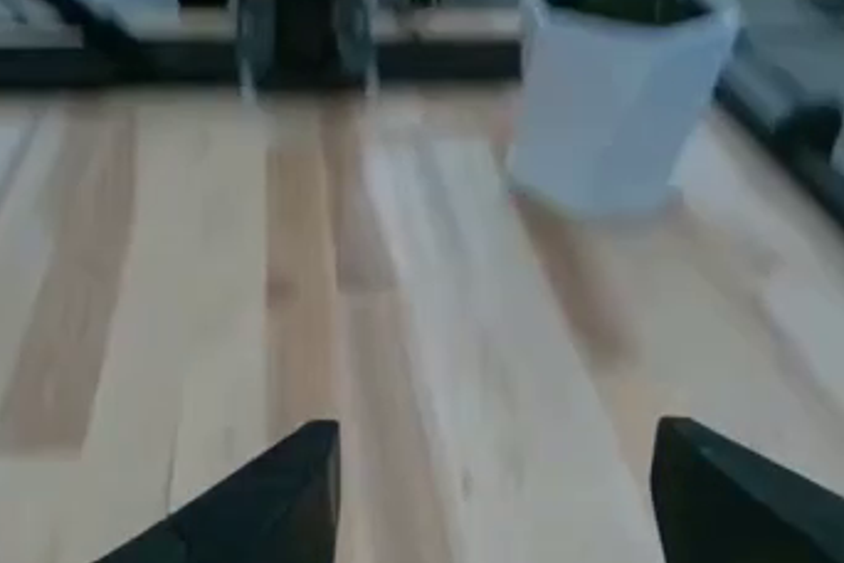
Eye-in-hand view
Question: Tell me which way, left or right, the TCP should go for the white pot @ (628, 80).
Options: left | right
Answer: right

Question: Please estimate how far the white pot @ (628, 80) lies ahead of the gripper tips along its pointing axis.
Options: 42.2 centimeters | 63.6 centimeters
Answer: 42.2 centimeters

